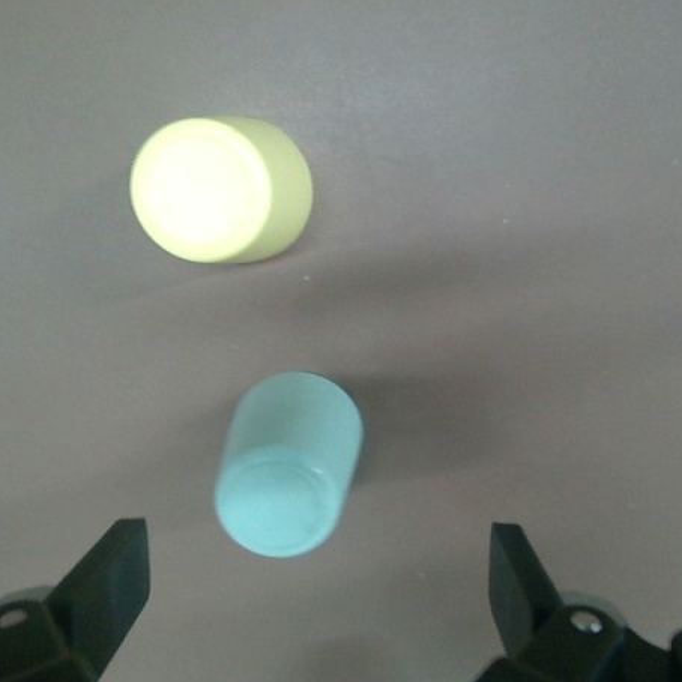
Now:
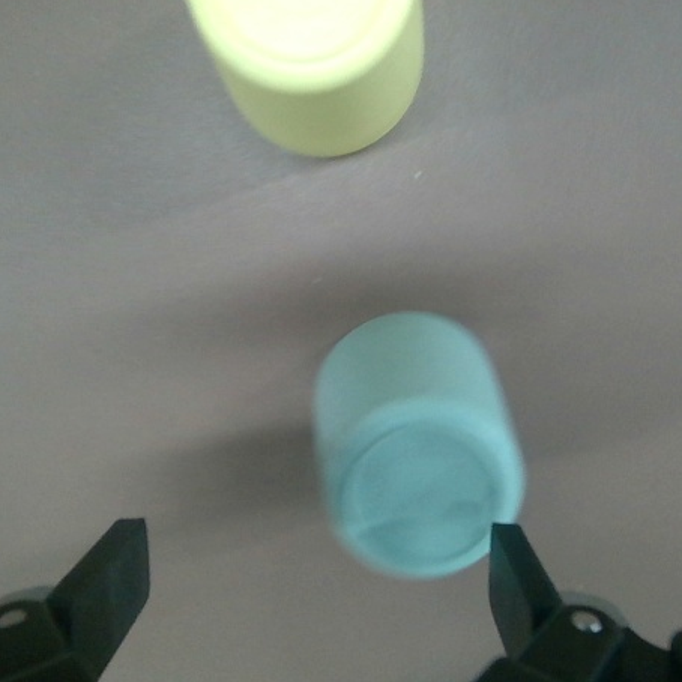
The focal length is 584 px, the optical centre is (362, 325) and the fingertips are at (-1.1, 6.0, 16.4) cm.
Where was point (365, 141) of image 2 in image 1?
[267, 256]
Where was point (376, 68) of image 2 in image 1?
[252, 246]
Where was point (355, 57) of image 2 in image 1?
[235, 243]
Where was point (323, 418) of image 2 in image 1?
[229, 446]
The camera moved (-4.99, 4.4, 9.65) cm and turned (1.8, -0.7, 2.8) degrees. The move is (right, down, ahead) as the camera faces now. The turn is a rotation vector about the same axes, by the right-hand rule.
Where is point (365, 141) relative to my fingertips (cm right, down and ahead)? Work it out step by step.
Match in image 1: (267, 256)
Lens distortion: small
With the camera's turn undone = (267, 256) rotated by (-1.8, 0.7, -2.8) degrees = (272, 279)
Disparity in y = 279 − 141 = 138 px
Pixels from centre = 279 − 325 = -46 px
Depth = (focal length × move down − pixels from centre × move ahead) ÷ disparity = (584 × 4.4 − (-46) × 9.65) ÷ 138 = (2569.6 − (-443.9)) ÷ 138 = 3013.5 ÷ 138 = 21.8 cm
Right of the camera = (x − centre x) × depth ÷ focal length = (365 − 362) × 21.8 ÷ 584 = 0.1 cm
Down from the camera = (y − centre y) × depth ÷ focal length = (141 − 325) × 21.8 ÷ 584 = -6.9 cm
From the fingertips = (right, down, depth) − fingertips = (0.1, -6.9, 21.8) − (-1.1, 6.0, 16.4) = (1.2, -12.9, 5.4) cm
Between the fingers? no
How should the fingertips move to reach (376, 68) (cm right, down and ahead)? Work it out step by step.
Match in image 1: (252, 246)
Lens distortion: small
With the camera's turn undone = (252, 246) rotated by (-1.8, 0.7, -2.8) degrees = (256, 270)
Disparity in y = 270 − 68 = 202 px
Pixels from centre = 270 − 325 = -55 px
Depth = (focal length × move down − pixels from centre × move ahead) ÷ disparity = (584 × 4.4 − (-55) × 9.65) ÷ 202 = (2569.6 − (-530.75)) ÷ 202 = 3100.35 ÷ 202 = 15.3 cm
Right of the camera = (x − centre x) × depth ÷ focal length = (376 − 362) × 15.3 ÷ 584 = 0.4 cm
Down from the camera = (y − centre y) × depth ÷ focal length = (68 − 325) × 15.3 ÷ 584 = -6.7 cm
From the fingertips = (right, down, depth) − fingertips = (0.4, -6.7, 15.3) − (-1.1, 6.0, 16.4) = (1.5, -12.7, -1.1) cm
Between the fingers? no
